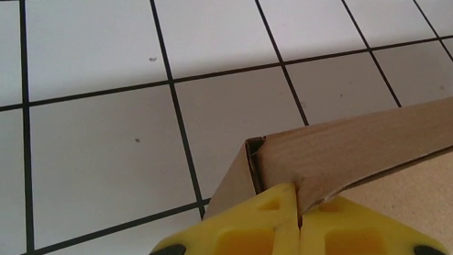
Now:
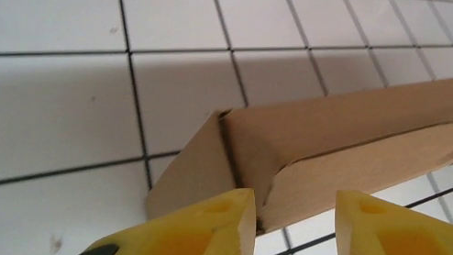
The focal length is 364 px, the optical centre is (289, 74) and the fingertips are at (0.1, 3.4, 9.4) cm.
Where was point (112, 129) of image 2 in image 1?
[159, 172]
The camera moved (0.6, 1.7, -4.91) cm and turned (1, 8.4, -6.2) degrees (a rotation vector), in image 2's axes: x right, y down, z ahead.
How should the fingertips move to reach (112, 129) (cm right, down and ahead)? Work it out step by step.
Match in image 1: (159, 172)
Lens distortion: small
Without the rotation = (159, 172) rotated by (-1, -8.4, 6.2) degrees = (83, 167)
Disparity in y = 167 − 129 = 38 px
Pixels from centre = 167 − 74 = 93 px
Depth = (focal length × move down − pixels from centre × move ahead) ÷ disparity = (364 × 1.7 − 93 × (-4.91)) ÷ 38 = (618.8 − (-456.63)) ÷ 38 = 1075.43 ÷ 38 = 28.3 cm
Right of the camera ≈ -14.0 cm
Down from the camera ≈ 4.3 cm
From the fingertips = (right, down, depth) − fingertips = (-14.0, 4.3, 28.3) − (0.1, 3.4, 9.4) = (-14.1, 0.9, 18.9) cm
Would closing now pinch that exact spot? no
